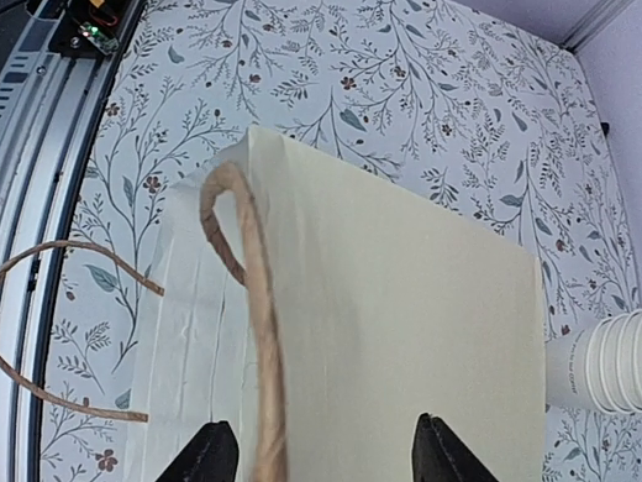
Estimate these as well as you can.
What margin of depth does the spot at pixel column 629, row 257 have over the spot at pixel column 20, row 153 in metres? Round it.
0.18
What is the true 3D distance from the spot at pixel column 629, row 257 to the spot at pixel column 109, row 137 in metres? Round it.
0.68
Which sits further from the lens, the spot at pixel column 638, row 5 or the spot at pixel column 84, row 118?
spot at pixel column 638, row 5
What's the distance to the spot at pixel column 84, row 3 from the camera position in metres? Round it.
0.36
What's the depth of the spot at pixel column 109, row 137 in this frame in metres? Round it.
0.35
